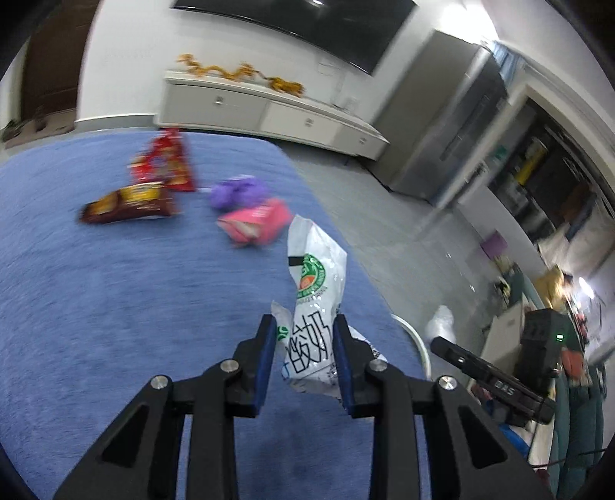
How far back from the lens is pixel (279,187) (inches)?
Looks like 13.7 inches.
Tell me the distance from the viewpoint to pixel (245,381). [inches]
2.8 inches.
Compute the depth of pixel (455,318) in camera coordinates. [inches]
48.7 inches from the camera.
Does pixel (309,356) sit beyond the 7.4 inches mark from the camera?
No
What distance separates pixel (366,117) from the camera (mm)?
Depth: 1908 millimeters.
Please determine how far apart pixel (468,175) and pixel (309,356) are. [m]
roughly 3.222 meters
